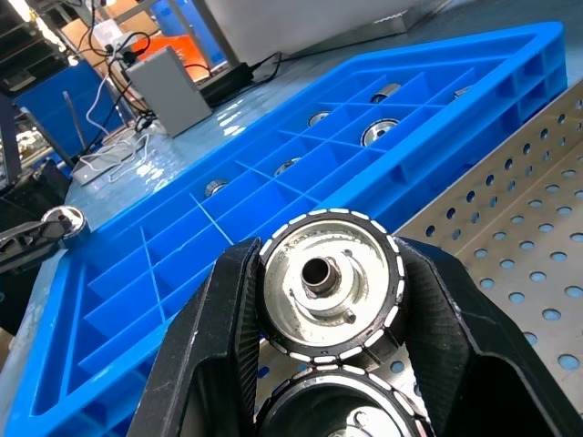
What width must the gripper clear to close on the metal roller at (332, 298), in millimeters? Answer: 32 mm.
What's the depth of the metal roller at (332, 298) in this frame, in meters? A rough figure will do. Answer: 0.08 m.
